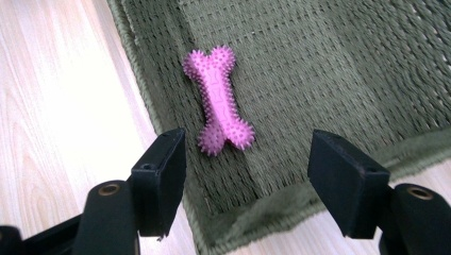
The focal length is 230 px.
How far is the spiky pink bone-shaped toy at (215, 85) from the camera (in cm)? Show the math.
Physical size ≈ 9.7 cm
Opposite edges: (209, 53), (227, 141)
Size in pixels = √((227 − 209)² + (141 − 53)²) = 90 px
Distance from the camera = focal length × physical size ÷ size in pixels = 230 × 9.7 ÷ 90 = 24.8 cm
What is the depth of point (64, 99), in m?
0.275
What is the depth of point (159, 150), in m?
0.077
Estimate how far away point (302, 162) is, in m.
0.253
